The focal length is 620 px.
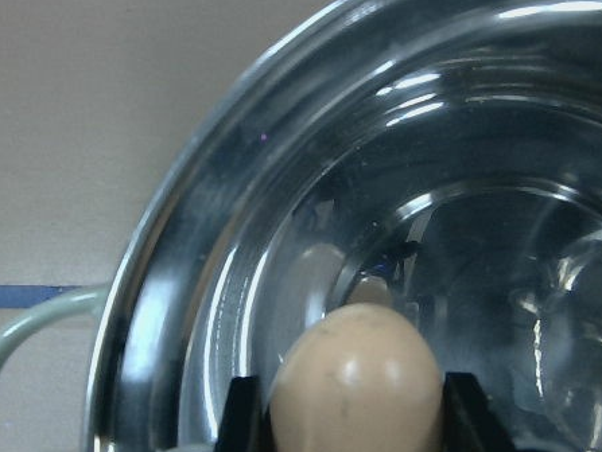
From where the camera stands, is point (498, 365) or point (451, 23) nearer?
point (451, 23)

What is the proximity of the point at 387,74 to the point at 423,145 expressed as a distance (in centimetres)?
5.7

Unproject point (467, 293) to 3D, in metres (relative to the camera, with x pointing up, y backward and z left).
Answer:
(-0.024, -0.226, -0.060)

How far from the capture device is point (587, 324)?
0.737 feet

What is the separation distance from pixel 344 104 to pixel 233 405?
77mm

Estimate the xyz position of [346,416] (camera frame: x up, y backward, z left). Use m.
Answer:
(-0.043, -0.145, -0.010)

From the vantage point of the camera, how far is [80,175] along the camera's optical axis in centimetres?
27.0

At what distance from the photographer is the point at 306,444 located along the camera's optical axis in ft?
0.479

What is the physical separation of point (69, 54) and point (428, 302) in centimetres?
18.4

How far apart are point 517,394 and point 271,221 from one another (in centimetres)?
11.5

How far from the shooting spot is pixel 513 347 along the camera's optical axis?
0.745 ft

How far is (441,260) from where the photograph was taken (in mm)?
225

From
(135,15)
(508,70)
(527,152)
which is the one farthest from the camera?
(135,15)

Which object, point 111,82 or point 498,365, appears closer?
point 498,365

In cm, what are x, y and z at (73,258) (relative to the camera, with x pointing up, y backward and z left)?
(-1.4, -27.2, 9.9)

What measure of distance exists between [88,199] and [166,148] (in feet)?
0.133

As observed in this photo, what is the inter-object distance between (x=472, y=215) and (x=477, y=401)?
0.306 feet

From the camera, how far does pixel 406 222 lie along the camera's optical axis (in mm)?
223

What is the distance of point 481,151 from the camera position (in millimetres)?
211

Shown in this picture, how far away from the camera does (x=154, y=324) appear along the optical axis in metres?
0.145

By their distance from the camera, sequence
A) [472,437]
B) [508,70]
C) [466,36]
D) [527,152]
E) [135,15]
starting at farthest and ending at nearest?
[135,15] > [527,152] > [508,70] > [466,36] > [472,437]

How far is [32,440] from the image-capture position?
0.275 m

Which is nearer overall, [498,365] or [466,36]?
[466,36]
